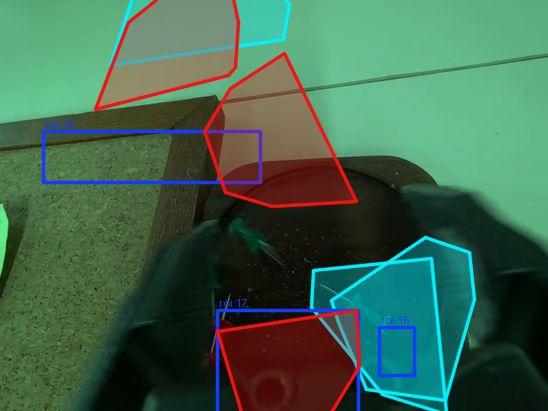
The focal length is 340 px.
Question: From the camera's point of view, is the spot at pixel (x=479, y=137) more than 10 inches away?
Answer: No.

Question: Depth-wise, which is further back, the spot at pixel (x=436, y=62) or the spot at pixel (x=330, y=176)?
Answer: The spot at pixel (x=436, y=62).

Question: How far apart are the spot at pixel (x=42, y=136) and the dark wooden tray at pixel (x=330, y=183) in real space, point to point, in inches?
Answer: 6.1 inches.

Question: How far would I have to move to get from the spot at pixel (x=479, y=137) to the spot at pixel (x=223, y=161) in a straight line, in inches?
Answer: 4.5 inches.

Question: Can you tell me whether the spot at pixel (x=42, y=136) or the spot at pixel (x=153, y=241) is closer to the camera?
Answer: The spot at pixel (x=153, y=241).

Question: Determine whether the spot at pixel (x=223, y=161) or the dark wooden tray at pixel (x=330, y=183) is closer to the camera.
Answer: The dark wooden tray at pixel (x=330, y=183).

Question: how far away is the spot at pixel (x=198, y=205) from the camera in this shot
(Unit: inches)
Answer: 5.5 inches.

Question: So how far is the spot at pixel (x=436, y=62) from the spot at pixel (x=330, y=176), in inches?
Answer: 3.5 inches.

